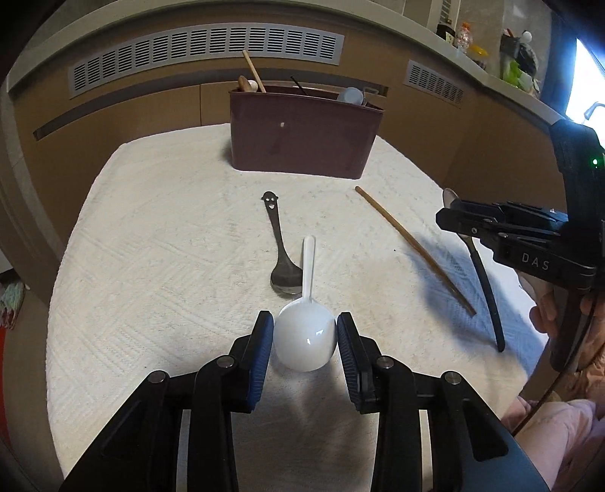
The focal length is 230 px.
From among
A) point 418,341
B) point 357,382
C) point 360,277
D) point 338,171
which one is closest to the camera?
point 357,382

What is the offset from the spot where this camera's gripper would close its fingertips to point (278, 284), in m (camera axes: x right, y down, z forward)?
(-0.019, -0.014, 0.041)

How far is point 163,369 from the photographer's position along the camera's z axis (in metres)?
0.117

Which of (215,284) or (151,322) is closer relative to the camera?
(151,322)

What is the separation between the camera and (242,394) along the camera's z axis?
6.5 cm

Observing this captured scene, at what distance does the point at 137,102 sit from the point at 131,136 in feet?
0.245

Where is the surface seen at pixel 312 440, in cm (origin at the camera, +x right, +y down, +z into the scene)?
(0.5, 10.7, 10.4)

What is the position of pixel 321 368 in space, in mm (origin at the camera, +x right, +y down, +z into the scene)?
(12, 72, 136)

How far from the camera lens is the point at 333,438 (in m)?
0.105

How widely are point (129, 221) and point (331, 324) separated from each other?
0.732ft

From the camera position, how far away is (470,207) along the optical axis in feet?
0.560

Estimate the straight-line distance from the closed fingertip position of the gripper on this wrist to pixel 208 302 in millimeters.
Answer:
72

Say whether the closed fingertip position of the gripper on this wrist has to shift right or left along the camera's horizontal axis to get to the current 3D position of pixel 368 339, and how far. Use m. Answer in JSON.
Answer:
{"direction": "right", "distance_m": 0.030}

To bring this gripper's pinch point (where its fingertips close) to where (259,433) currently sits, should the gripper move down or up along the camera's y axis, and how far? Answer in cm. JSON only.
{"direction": "down", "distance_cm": 6.7}

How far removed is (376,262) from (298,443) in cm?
15.9

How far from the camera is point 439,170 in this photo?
73.0 cm

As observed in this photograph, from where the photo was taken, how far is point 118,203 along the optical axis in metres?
0.208

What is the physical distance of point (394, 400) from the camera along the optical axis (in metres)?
0.057

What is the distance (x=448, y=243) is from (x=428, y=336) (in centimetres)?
13.7

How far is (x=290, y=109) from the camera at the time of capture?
22.2 centimetres

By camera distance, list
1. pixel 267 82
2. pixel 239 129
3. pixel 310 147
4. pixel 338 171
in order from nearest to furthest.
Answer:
1. pixel 239 129
2. pixel 310 147
3. pixel 338 171
4. pixel 267 82

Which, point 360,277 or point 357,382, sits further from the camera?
point 360,277

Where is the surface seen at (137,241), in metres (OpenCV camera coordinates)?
(-0.156, -0.014, 0.179)

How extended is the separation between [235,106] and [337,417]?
11.55 inches

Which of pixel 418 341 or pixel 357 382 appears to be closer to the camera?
pixel 357 382

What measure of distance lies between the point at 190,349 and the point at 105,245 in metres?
0.146

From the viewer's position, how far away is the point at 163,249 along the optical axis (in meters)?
0.178
